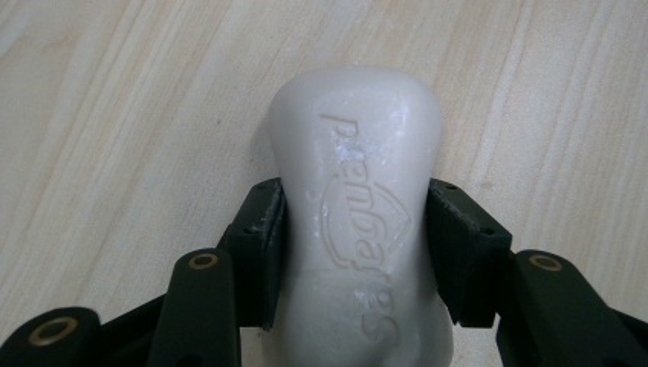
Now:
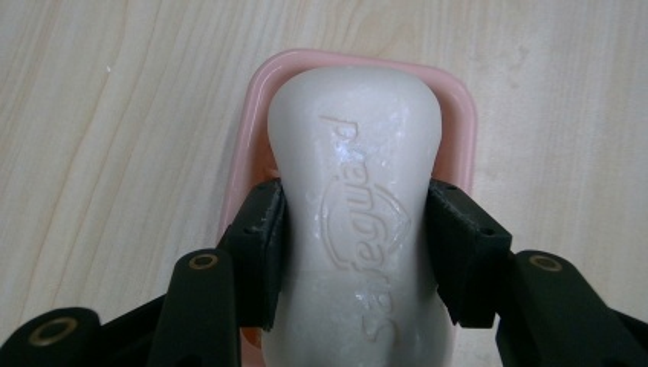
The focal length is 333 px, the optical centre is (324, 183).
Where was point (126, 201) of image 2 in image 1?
out of view
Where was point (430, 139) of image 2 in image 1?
moved
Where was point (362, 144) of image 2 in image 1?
moved
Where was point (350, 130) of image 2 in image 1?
moved
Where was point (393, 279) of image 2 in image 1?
moved
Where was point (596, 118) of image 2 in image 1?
out of view
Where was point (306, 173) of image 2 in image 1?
moved
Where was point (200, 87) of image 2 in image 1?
out of view
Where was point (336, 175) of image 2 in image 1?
moved
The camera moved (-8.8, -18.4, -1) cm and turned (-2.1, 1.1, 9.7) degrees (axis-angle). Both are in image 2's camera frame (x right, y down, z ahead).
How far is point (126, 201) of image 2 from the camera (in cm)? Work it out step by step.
In image 1: out of view, so can't triangulate
Depth ≈ 14.9 cm
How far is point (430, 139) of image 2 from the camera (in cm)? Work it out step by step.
In image 1: it moved, so can't triangulate
Depth ≈ 8.4 cm
